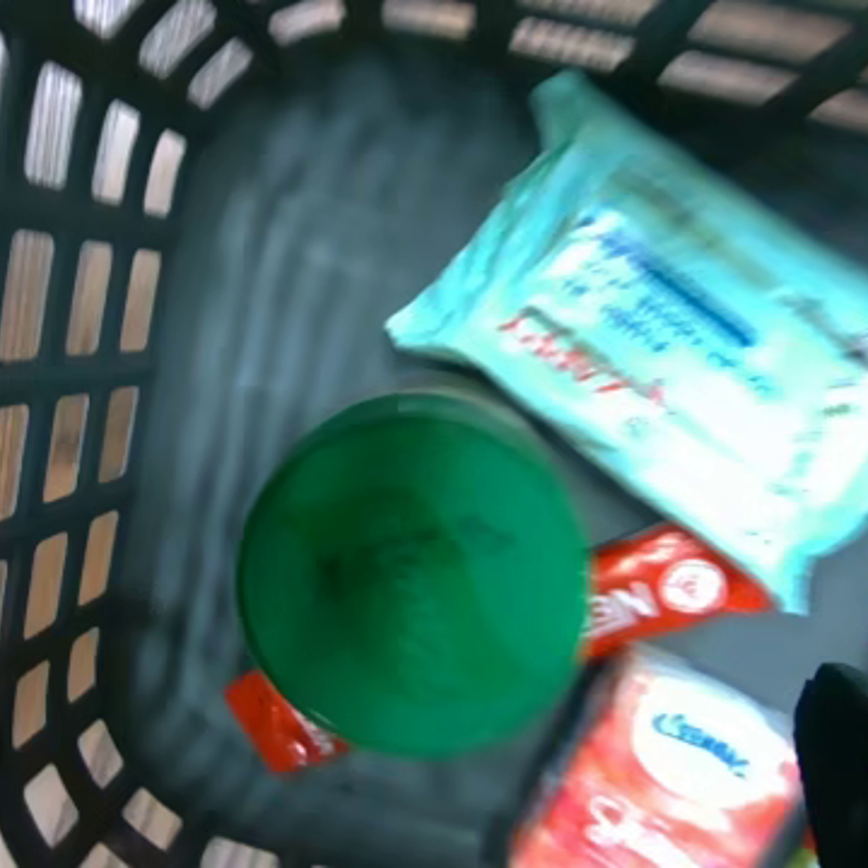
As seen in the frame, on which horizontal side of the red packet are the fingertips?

left

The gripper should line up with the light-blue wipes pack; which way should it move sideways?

right

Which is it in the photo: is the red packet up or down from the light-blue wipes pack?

down

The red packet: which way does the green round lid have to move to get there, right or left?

right

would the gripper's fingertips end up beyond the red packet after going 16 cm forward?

yes

